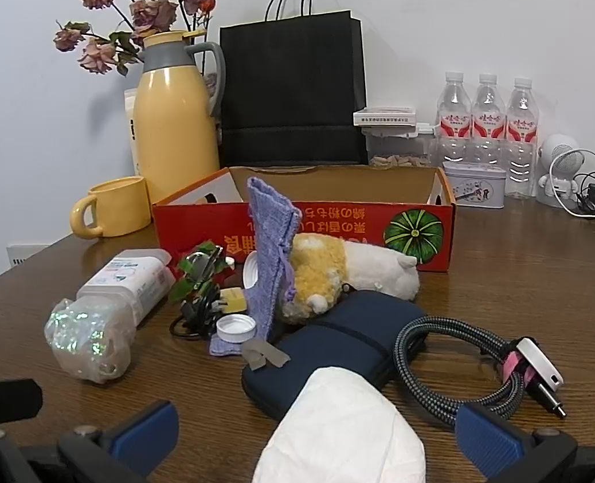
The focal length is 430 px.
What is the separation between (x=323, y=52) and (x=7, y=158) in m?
1.07

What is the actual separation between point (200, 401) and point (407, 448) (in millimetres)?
137

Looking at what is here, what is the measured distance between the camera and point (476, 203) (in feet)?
2.14

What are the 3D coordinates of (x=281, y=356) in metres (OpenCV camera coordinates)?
(-0.010, 0.068, 0.245)

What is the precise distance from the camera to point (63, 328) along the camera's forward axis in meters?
0.26

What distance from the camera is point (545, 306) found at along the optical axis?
1.109 feet

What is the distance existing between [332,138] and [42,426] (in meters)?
0.61

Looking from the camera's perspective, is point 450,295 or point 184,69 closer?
point 450,295

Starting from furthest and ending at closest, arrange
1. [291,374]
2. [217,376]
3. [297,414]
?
[217,376]
[291,374]
[297,414]

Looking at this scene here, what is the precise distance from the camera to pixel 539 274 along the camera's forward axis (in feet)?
1.32

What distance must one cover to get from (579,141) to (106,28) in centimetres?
108.4

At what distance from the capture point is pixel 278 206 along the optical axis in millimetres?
282

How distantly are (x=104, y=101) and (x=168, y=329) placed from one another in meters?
0.85

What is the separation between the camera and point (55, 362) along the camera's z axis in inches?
12.08

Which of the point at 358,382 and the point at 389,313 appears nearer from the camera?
the point at 358,382

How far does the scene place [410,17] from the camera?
707 mm

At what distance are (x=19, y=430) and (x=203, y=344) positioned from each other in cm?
15.9

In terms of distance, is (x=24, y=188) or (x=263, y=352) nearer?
(x=263, y=352)

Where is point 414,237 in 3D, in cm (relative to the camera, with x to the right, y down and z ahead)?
(11.4, -0.5, 41.0)

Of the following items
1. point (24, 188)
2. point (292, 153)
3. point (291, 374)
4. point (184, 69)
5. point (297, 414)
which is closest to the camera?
point (297, 414)

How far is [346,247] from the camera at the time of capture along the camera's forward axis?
35.6 cm

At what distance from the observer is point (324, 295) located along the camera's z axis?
298 mm

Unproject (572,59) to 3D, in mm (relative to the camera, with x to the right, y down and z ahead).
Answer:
(506, -368, 631)
